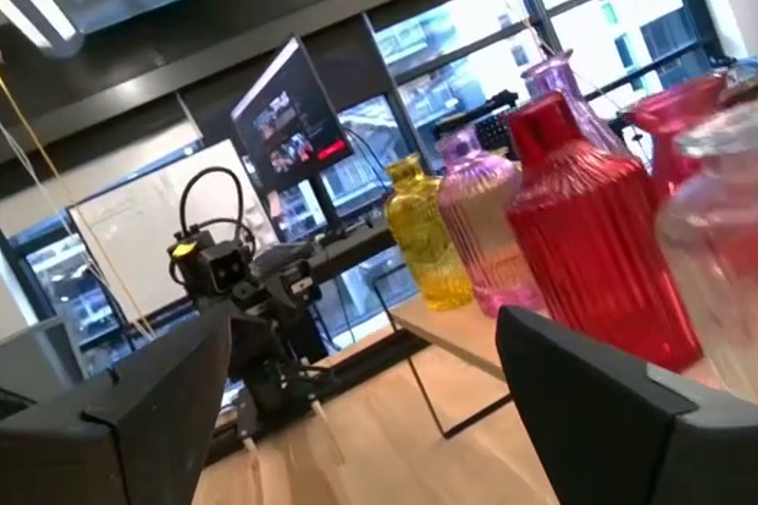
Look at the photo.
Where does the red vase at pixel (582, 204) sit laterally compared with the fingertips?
With respect to the gripper tips, the lateral displacement of the red vase at pixel (582, 204) is 9.7 cm to the right.

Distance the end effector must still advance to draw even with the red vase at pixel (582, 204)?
The red vase at pixel (582, 204) lies ahead of the gripper tips, along the gripper axis, by 9.1 cm.

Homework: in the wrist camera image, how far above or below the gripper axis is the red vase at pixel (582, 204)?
The up/down move of the end effector in its own frame that lines it up with the red vase at pixel (582, 204) is 0.4 cm up.

